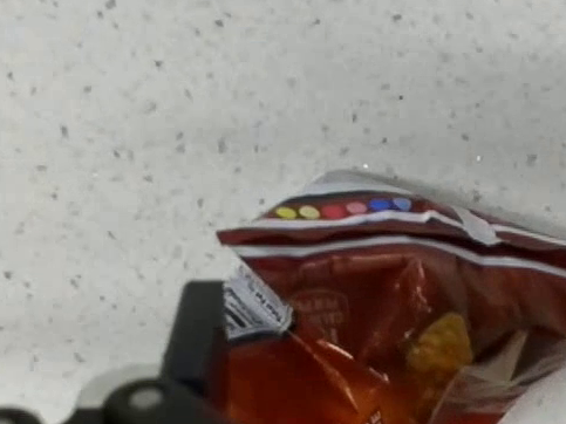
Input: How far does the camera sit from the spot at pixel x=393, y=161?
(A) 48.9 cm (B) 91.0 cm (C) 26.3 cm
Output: C
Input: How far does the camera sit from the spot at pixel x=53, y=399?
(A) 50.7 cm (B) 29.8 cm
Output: B
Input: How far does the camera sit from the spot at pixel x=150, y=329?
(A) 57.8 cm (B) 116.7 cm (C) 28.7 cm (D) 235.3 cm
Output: C
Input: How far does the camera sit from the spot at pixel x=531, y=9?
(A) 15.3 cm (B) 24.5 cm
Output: B
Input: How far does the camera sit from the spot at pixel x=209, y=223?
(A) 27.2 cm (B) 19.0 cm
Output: A
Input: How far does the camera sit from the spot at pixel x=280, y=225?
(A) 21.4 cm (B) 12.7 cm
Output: A
